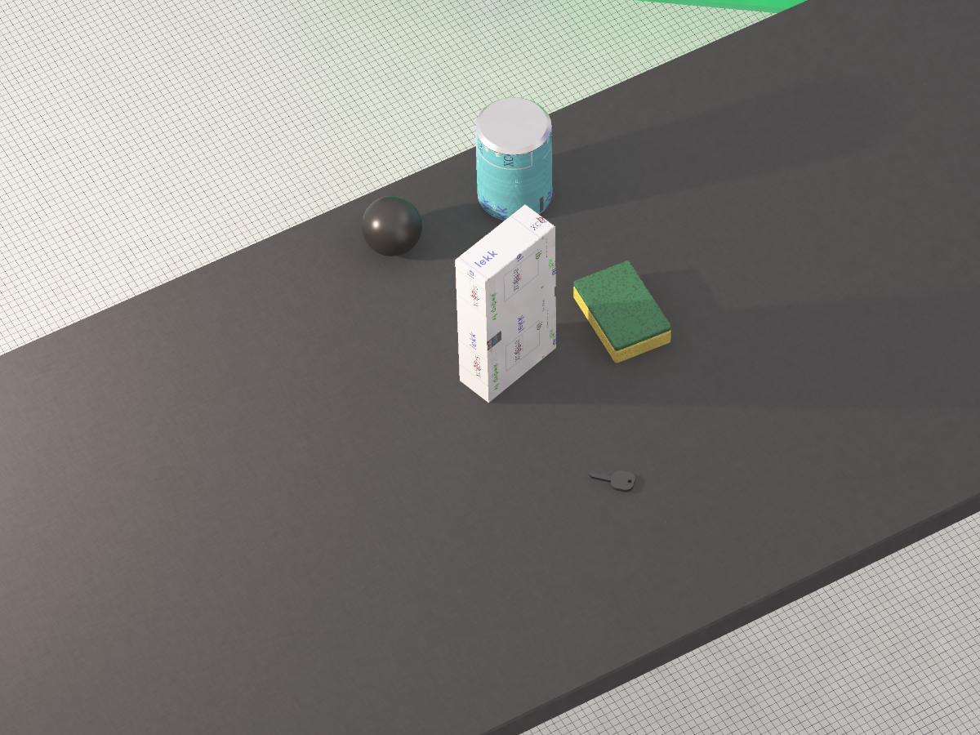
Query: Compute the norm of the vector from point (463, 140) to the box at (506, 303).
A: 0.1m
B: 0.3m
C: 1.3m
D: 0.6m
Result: C
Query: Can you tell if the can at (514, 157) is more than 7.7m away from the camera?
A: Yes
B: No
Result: B
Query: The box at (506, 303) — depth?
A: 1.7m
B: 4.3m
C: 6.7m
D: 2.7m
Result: B
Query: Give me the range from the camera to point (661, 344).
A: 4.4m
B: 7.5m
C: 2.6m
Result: A
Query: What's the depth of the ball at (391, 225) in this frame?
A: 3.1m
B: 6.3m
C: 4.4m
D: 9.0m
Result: C
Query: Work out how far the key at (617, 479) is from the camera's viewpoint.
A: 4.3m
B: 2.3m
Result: A
